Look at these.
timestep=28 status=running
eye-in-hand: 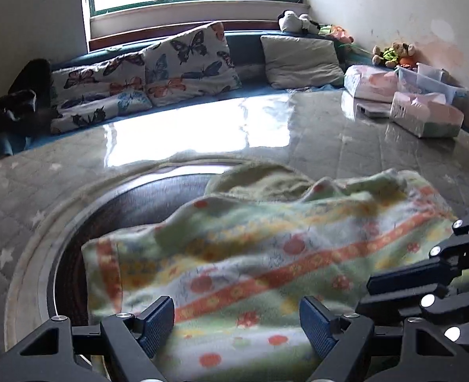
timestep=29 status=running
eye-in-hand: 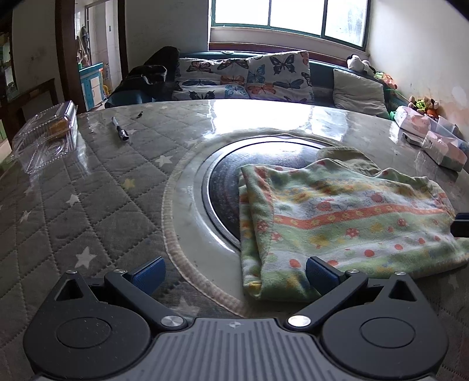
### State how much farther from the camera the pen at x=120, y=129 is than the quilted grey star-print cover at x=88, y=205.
roughly 12.7 cm

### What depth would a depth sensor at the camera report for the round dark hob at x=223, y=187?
roughly 24.4 cm

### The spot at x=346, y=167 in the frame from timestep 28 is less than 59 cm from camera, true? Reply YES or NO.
YES

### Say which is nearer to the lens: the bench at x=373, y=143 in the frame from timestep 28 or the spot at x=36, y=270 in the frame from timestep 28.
the spot at x=36, y=270 in the frame from timestep 28

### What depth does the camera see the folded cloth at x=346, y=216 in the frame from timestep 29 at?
roughly 18.9 cm

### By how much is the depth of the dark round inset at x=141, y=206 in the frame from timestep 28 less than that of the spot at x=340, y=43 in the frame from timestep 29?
169.9 cm

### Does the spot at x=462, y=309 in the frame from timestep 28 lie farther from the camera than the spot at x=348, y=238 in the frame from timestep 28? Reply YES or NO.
NO

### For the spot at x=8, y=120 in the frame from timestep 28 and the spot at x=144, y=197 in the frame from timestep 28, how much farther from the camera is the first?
roughly 74.2 cm

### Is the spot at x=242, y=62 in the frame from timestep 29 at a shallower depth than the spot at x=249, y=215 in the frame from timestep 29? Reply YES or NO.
NO

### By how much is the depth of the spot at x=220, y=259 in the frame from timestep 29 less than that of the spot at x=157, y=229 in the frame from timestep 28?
4.1 cm

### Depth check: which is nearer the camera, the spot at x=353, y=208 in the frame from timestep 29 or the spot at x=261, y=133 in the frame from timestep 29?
the spot at x=353, y=208 in the frame from timestep 29

